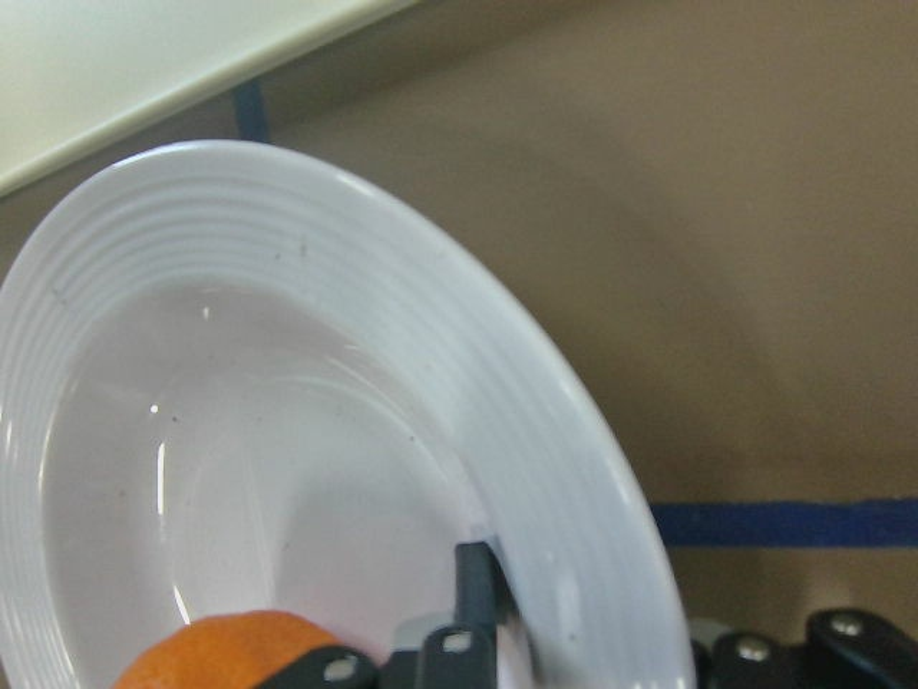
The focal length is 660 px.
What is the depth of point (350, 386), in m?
0.163
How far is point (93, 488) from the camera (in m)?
0.194
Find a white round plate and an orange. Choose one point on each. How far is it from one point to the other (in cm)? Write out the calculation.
White round plate: pixel (276, 395), depth ≈ 17.6 cm
Orange: pixel (227, 652), depth ≈ 15.7 cm
Gap in the image plane ≈ 6.0 cm
Depth gap = 17.6 − 15.7 = 1.9 cm
Straight-line distance = √(gap in the image plane² + depth gap²) = √(6.0² + 1.9²) = 6.3 cm
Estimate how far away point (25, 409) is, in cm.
18.4
